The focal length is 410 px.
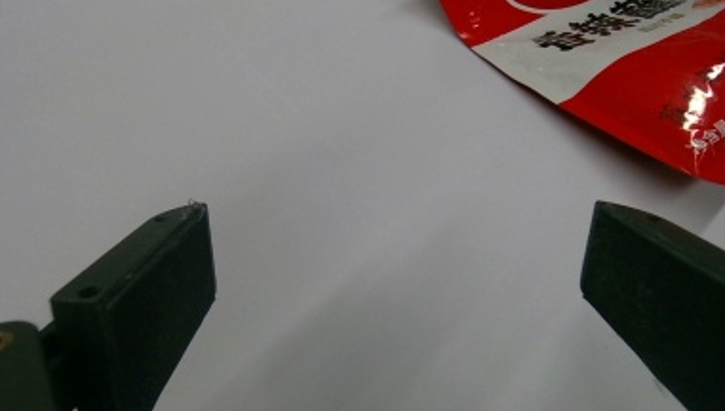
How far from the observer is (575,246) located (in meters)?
0.152

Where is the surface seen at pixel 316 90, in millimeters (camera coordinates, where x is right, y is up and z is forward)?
(-23, 58, 204)

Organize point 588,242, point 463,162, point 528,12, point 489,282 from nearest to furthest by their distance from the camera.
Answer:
point 588,242 < point 489,282 < point 463,162 < point 528,12

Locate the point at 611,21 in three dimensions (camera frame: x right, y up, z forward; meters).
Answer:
(0.129, 0.096, 0.214)

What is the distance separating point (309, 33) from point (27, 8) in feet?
0.634

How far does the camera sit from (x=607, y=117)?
172mm

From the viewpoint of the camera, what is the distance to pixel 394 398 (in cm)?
12.7

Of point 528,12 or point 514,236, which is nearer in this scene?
point 514,236

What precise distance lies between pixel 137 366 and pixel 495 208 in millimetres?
133

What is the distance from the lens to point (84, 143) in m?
0.192

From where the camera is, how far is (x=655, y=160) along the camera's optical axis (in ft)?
0.562

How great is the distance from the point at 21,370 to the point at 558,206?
16.4cm

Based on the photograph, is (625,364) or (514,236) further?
(514,236)

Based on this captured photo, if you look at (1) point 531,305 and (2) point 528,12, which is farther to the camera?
(2) point 528,12

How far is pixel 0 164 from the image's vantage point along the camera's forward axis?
0.611ft

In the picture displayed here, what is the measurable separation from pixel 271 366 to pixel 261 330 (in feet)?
0.041

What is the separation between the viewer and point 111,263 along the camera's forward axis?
0.067 metres

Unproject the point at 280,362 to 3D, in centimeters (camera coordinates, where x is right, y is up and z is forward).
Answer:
(-2.7, -5.1, 13.4)

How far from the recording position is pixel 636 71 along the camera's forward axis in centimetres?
17.8

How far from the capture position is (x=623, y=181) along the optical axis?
16.7cm

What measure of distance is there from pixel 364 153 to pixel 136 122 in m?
0.114

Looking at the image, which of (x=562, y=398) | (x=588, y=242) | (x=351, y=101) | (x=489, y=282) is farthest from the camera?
(x=351, y=101)

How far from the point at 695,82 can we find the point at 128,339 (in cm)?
21.1
